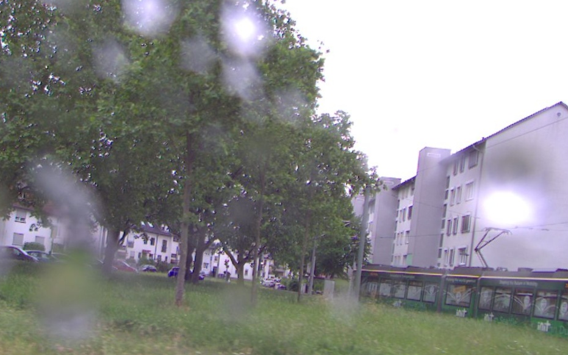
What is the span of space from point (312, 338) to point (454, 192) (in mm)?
49101

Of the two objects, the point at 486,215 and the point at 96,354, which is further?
the point at 486,215

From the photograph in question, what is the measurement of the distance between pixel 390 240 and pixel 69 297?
6451 cm

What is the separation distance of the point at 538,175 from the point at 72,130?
41.7 meters

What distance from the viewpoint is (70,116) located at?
63.7 ft

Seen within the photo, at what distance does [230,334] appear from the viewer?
1128 centimetres

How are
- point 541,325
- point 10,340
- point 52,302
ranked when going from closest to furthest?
point 10,340
point 52,302
point 541,325

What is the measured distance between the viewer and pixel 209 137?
15.3 m

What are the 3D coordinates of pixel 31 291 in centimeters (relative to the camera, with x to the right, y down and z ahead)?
(-692, 297, 1556)

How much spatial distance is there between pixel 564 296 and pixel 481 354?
643 inches

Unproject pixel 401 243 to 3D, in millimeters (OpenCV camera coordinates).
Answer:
(13452, 7515, 72179)

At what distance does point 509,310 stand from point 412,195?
41055mm

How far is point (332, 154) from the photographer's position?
26.7m

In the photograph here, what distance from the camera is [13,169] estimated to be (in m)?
20.9

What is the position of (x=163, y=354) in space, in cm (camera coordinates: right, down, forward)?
(-143, 202, 689)

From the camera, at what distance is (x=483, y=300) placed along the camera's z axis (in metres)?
33.5

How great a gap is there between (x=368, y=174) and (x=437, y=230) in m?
18.9

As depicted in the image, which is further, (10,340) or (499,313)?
(499,313)

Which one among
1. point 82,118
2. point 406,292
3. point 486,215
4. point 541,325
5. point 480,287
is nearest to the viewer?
point 82,118

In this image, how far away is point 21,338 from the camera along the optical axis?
670cm

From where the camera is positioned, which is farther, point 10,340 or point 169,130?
point 169,130

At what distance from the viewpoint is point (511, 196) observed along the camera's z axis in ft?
168

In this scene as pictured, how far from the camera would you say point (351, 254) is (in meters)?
59.9
